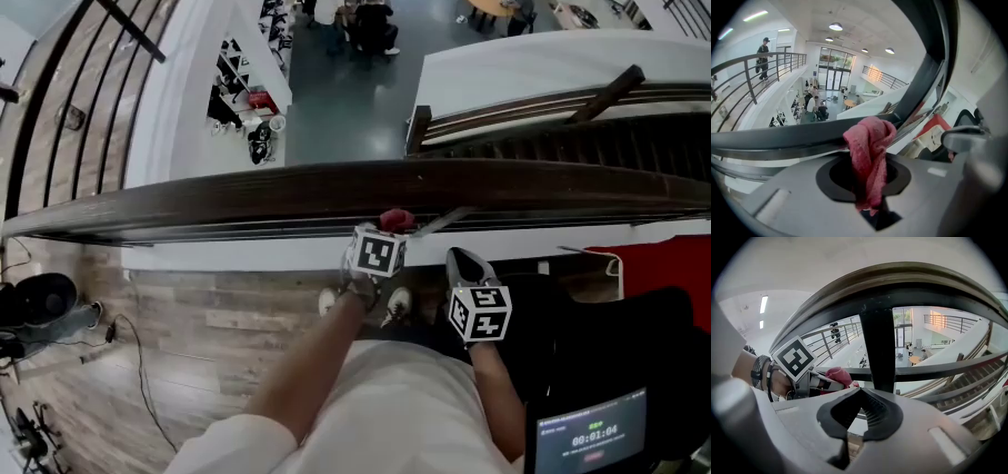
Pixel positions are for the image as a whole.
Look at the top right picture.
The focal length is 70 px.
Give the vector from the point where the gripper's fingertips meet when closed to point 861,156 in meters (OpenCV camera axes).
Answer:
(-0.007, -0.003, -0.031)

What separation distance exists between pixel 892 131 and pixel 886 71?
635.6 cm

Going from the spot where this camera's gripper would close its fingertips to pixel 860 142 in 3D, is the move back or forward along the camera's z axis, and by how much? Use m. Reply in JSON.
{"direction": "back", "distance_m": 0.031}

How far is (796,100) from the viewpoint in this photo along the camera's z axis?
2530 mm

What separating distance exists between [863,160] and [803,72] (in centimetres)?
501.9

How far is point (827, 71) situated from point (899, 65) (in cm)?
646.6

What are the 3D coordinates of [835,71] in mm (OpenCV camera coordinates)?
(-2569, -4593, 6246)

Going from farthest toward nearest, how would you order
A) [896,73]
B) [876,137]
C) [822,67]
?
[822,67]
[896,73]
[876,137]

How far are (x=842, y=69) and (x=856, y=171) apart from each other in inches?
325.61

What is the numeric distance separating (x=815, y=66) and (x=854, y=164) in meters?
7.75

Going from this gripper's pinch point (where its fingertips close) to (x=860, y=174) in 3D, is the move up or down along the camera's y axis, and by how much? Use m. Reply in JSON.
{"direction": "down", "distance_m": 0.033}

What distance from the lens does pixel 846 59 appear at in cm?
593.3

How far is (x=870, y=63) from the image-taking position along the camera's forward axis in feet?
20.23

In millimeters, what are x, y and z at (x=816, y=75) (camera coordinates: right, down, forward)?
(-4232, -3853, 5441)

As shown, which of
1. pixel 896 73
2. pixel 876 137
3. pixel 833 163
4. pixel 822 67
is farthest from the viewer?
pixel 822 67

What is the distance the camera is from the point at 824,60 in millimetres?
5119

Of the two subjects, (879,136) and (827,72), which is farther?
(827,72)

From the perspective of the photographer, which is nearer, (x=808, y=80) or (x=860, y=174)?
(x=860, y=174)

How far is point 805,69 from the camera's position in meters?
3.29

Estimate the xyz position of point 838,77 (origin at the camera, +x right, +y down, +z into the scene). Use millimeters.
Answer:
(-2378, -4138, 6744)

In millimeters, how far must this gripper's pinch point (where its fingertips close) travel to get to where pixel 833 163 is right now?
56

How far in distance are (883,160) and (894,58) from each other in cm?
643.1

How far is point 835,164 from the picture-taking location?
0.07m

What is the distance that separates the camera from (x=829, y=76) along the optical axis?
630.2 centimetres

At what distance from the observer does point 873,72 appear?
19.767 feet

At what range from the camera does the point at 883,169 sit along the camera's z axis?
3.18 inches

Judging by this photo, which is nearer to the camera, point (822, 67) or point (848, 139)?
point (848, 139)
